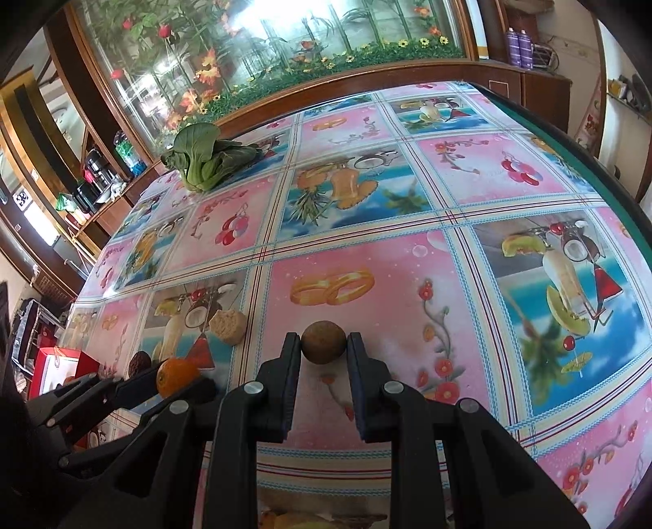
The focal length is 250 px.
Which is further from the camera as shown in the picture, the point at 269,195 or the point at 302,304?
the point at 269,195

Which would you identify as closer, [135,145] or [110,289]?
[110,289]

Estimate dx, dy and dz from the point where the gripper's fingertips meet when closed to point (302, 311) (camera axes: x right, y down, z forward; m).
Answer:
(-0.013, -0.014, 0.025)

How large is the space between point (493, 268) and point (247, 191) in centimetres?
26.8

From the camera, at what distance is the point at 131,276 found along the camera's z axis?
0.904ft

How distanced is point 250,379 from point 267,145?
36.4 cm

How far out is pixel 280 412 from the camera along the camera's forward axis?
7.0 centimetres

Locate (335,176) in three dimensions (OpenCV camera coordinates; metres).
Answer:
(0.013, -0.100, 0.240)

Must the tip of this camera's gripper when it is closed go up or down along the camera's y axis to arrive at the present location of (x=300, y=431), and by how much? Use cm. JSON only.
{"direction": "down", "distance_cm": 4.3}

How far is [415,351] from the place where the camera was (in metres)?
0.118

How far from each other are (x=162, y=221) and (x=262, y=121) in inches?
35.74

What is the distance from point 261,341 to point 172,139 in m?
1.446

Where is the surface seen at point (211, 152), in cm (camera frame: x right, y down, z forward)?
(-15.5, -17.1, 29.4)

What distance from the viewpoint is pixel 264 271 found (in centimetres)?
18.6

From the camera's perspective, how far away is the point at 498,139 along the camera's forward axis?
0.679 feet

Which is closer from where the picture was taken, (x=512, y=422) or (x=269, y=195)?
(x=512, y=422)

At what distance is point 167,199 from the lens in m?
0.408

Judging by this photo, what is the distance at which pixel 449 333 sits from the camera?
0.117 m

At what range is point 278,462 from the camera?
10.2 centimetres

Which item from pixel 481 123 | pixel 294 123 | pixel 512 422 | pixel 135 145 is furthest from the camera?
pixel 135 145

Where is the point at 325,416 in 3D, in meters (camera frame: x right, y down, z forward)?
(0.001, 0.071, 0.112)

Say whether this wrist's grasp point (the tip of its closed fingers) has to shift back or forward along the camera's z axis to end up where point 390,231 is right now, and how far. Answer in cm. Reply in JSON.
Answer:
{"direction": "forward", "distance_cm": 4.2}

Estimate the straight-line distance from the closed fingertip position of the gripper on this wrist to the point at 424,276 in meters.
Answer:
0.071

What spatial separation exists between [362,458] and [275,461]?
0.045 m

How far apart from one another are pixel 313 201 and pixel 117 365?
0.863 feet

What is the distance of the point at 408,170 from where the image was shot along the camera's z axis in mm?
211

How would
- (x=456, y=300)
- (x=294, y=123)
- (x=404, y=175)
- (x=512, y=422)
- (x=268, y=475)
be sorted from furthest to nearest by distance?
(x=294, y=123)
(x=404, y=175)
(x=456, y=300)
(x=268, y=475)
(x=512, y=422)
